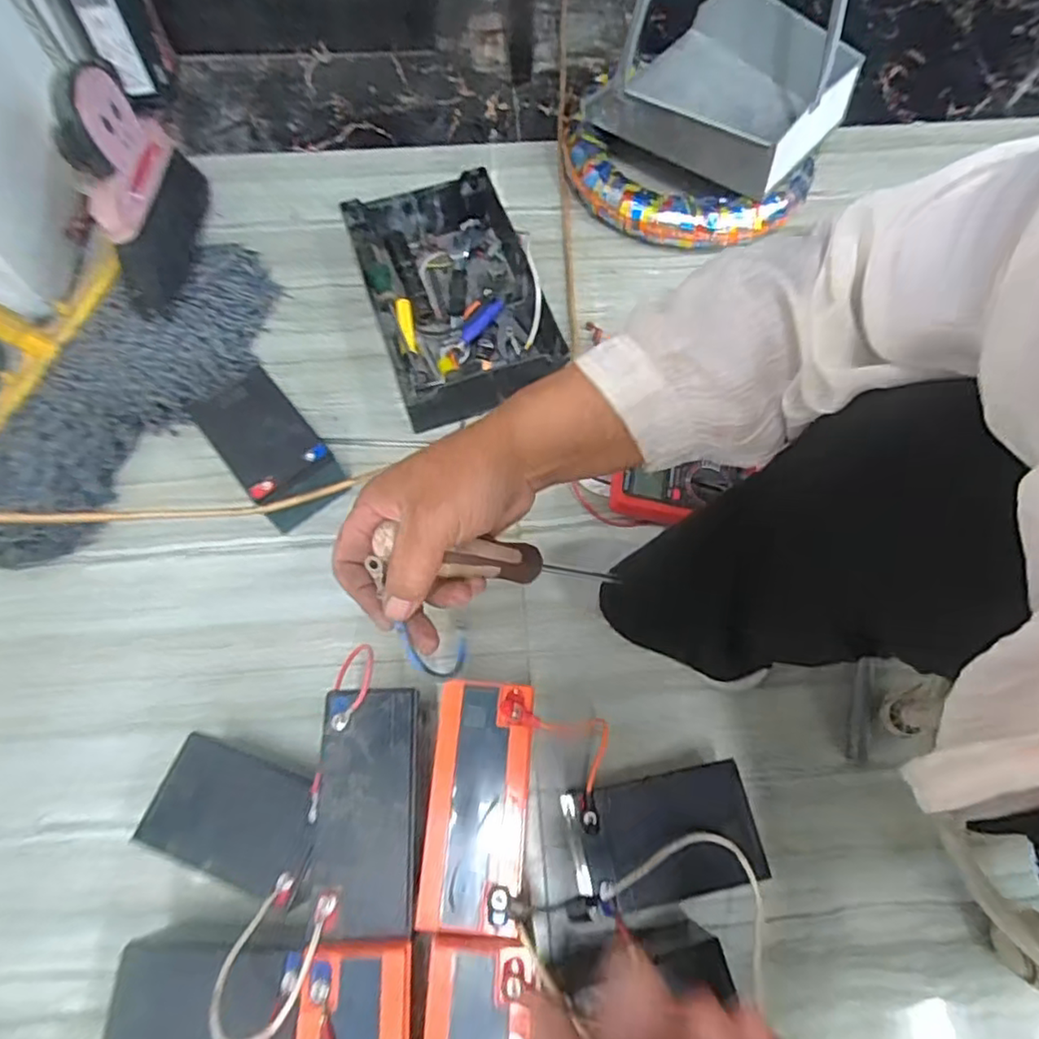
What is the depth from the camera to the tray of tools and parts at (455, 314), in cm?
89.0
